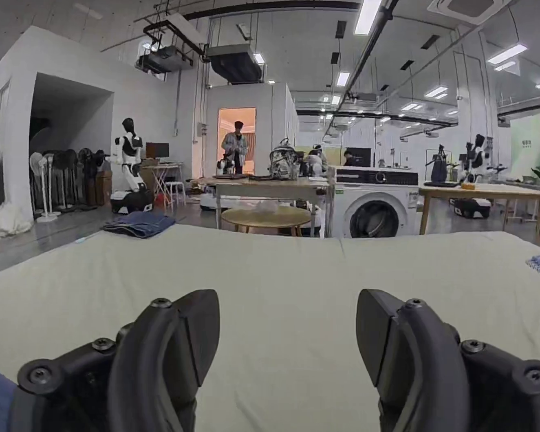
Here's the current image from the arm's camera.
Is the spot at column 129, row 292 nearer than 1 m to the camera or not? Answer yes or no.
Yes

How far away from the viewer does the spot at column 452, row 76 sit (metres)? Leave out the unit.
4.81

Nearer to camera: the spot at column 296, row 320, or the spot at column 355, row 7?
spot at column 296, row 320

is the spot at column 186, row 77 closer than 7 m to the camera
Answer yes or no.
Yes

Is it the case that the spot at column 129, row 139 is closer to the camera than the spot at column 196, row 91? Answer yes or no.
Yes

How long would a straight line from the spot at column 355, row 7 to the spot at column 186, row 77 be (metres)? Leave out the unit.
4.64

